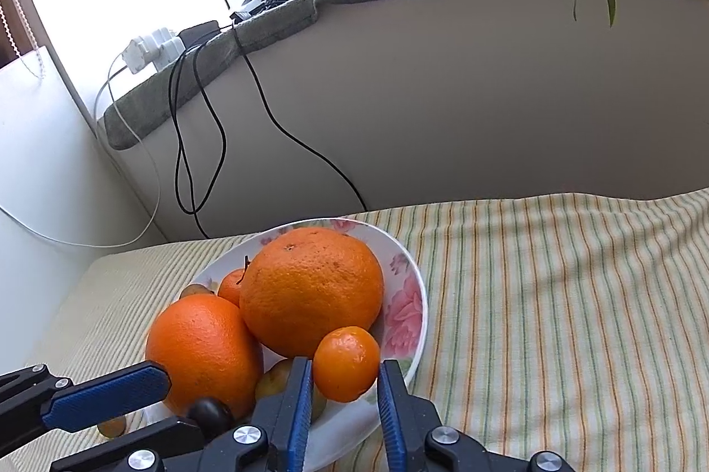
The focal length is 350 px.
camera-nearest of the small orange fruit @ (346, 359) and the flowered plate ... small orange fruit
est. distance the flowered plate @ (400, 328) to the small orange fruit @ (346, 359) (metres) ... 0.056
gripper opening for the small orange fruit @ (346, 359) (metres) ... 0.026
